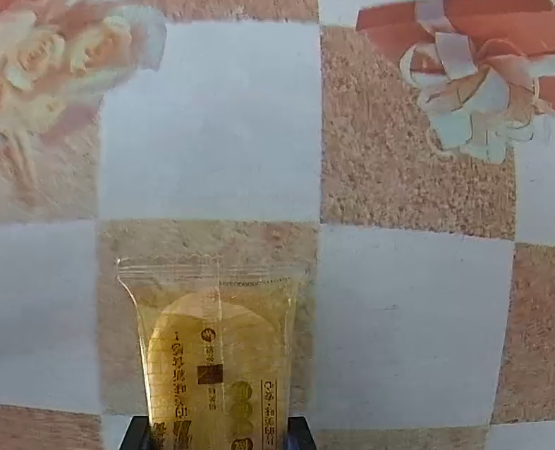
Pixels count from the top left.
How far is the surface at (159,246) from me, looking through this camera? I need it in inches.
5.0 in
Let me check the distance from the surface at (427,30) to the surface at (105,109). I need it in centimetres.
10.8 cm
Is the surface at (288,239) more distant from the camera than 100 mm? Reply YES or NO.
YES
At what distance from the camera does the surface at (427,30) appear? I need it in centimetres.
13.3 cm
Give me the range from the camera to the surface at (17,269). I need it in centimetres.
12.4 cm
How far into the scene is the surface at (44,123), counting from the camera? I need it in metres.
0.126 m
